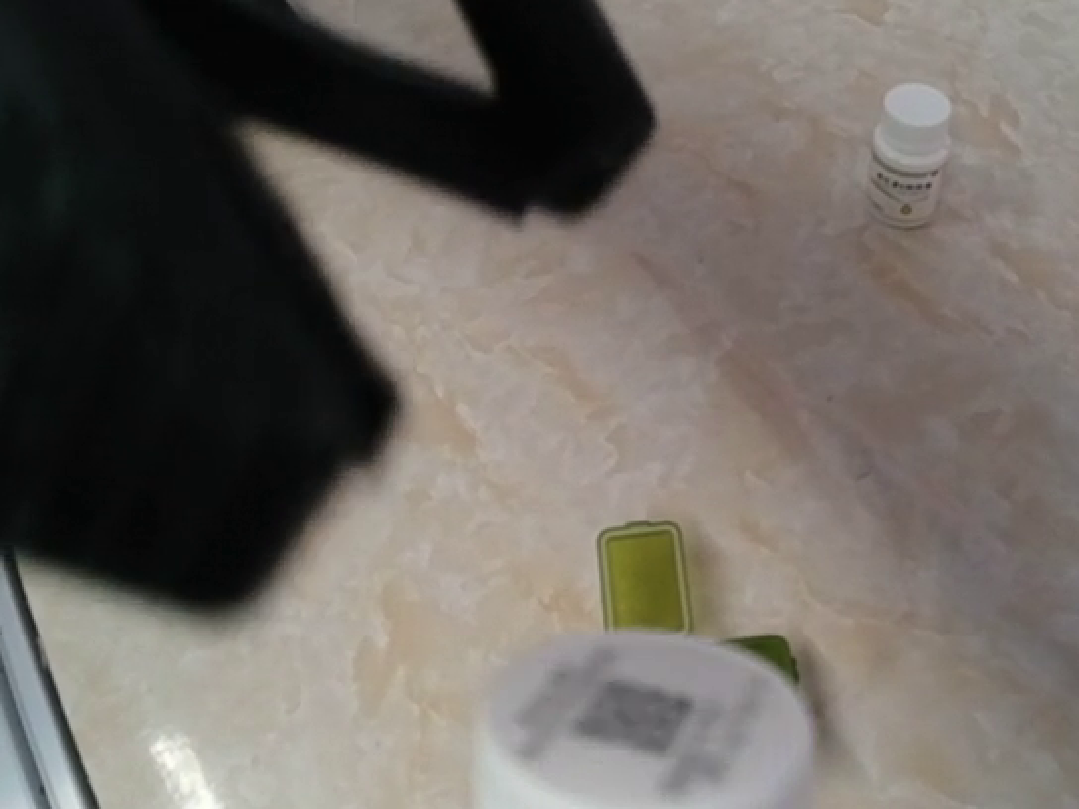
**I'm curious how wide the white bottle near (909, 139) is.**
3.2 centimetres

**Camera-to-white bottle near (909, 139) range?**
40.2 centimetres

